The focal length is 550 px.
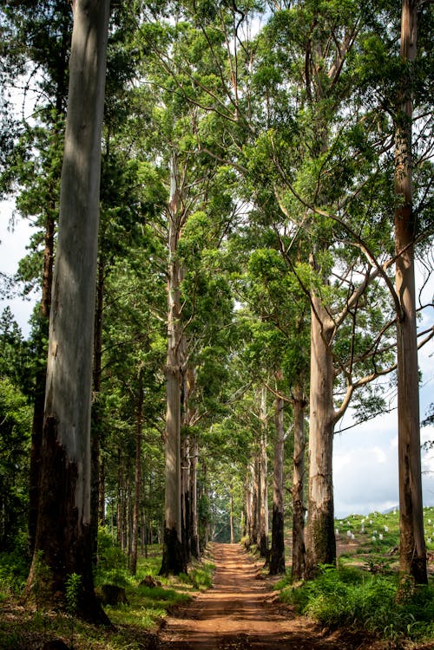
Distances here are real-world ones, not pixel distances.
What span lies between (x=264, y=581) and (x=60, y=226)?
19.2 m

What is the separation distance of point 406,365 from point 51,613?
730 centimetres

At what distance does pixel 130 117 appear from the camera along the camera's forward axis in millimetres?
19172

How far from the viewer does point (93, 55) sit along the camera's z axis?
8414 millimetres

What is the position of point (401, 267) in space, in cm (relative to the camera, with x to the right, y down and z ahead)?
(364, -114, 1083)

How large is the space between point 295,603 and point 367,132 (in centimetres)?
1079

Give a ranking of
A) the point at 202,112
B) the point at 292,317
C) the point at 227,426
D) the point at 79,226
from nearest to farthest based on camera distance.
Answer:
the point at 79,226
the point at 292,317
the point at 202,112
the point at 227,426

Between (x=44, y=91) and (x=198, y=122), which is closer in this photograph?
(x=44, y=91)

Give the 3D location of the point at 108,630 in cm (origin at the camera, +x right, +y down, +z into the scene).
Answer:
(-137, 383, 688)

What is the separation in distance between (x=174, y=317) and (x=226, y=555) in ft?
137

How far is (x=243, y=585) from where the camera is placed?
21.5 meters

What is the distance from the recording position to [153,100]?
771 inches

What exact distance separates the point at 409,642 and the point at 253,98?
12.9 m

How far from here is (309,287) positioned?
45.4ft

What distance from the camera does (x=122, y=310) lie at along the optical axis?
65.5ft

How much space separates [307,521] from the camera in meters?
13.4

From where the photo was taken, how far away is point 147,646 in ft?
24.0

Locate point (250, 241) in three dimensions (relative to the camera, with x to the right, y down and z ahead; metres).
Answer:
(1.10, -2.77, 18.11)

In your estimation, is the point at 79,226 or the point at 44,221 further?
the point at 44,221

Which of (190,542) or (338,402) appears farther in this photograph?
(190,542)

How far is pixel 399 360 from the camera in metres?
10.5

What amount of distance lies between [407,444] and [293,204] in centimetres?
591

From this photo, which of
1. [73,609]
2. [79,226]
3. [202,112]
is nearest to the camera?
[73,609]
